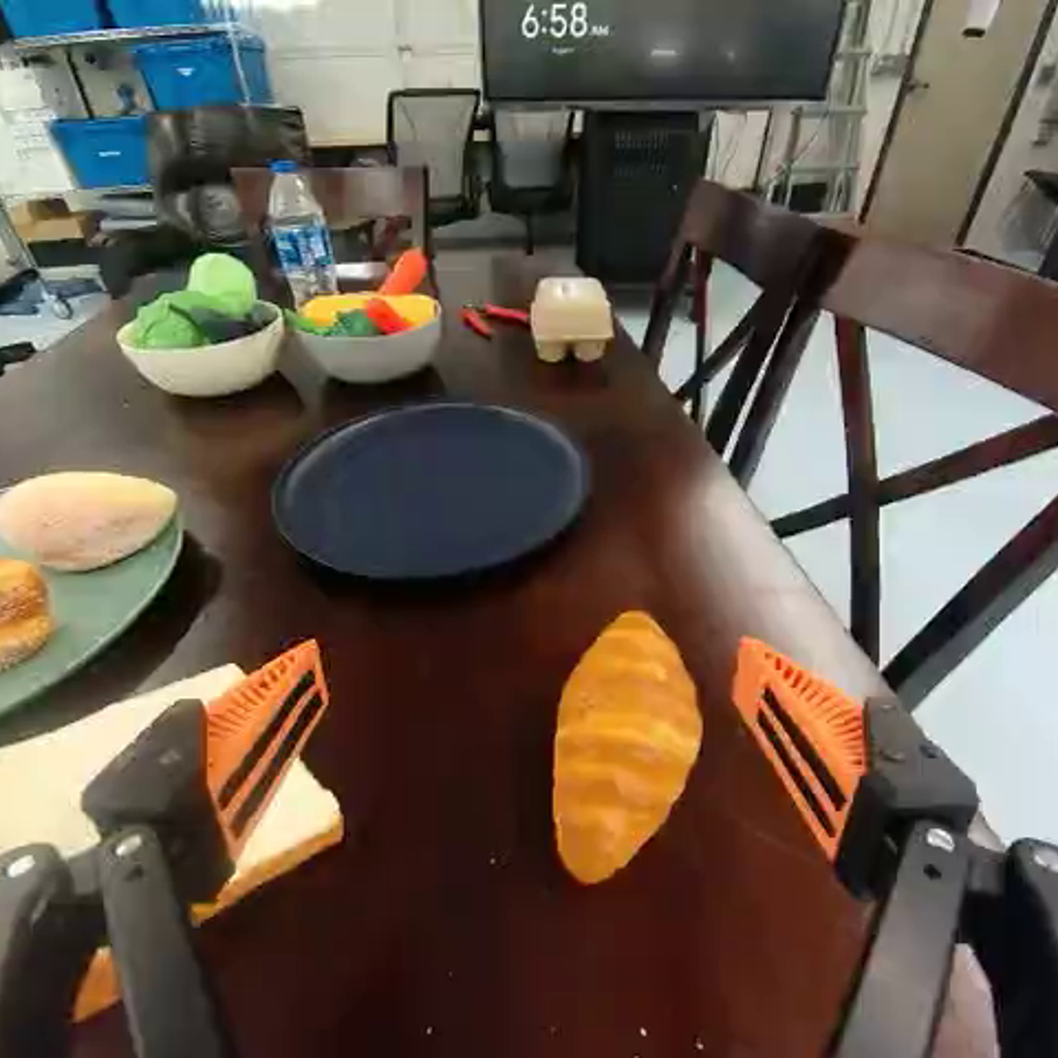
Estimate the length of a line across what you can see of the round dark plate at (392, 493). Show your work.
Real span ≈ 24.9 cm
Opposite edges: (272, 493), (587, 493)
Apparent span = 587 - 272 = 315 px
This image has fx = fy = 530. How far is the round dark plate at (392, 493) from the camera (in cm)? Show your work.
Depth = focal length × real span / apparent span = 530 × 24.9 / 315 = 41.9 cm
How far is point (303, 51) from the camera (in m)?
2.61
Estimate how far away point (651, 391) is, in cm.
58.7
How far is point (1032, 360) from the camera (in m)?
0.37
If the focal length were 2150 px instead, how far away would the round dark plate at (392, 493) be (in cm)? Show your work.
Depth = focal length × real span / apparent span = 2150 × 24.9 / 315 = 170.0 cm
